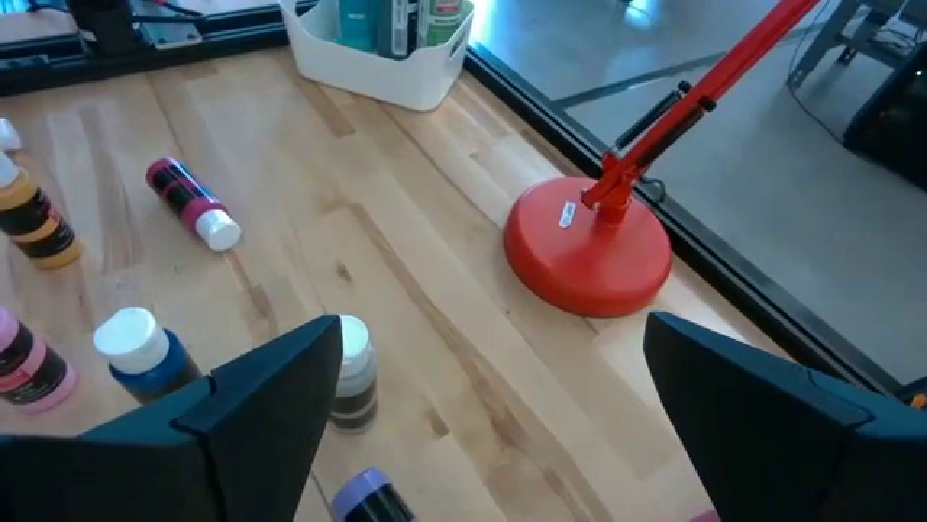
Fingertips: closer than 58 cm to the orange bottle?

Yes

